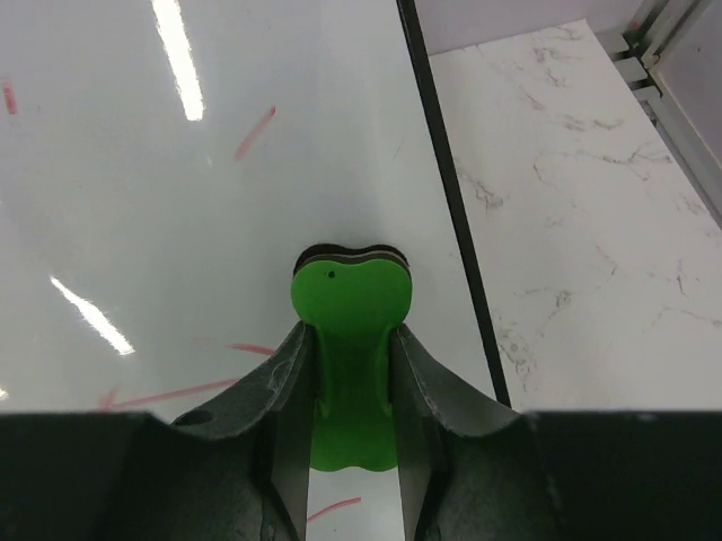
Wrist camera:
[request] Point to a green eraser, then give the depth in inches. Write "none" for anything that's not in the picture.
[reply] (350, 291), 5.2 in
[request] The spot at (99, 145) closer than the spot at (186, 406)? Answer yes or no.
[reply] Yes.
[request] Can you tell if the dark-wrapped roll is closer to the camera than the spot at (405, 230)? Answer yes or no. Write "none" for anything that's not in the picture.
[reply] none
